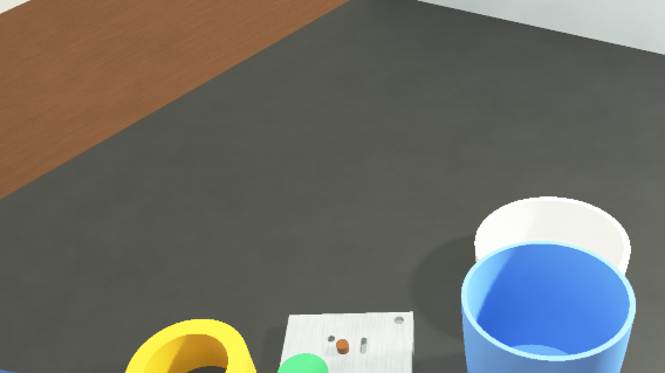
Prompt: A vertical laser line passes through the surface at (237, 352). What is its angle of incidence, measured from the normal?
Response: roughly 0°

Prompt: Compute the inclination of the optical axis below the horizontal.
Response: roughly 37°

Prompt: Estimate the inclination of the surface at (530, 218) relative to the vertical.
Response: roughly 4°

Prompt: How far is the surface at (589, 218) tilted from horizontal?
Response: roughly 87°

